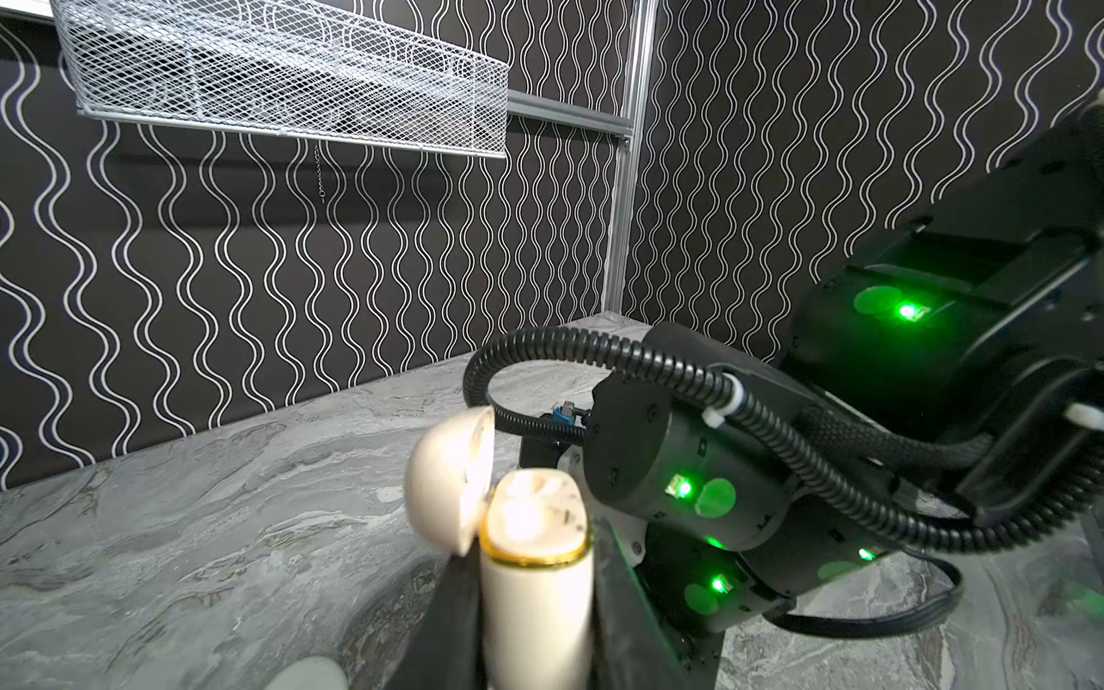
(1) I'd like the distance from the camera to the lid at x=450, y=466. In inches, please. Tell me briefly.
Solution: 2.9 inches or so.
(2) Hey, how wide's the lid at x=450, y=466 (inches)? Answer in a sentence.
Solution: I'd estimate 0.7 inches.
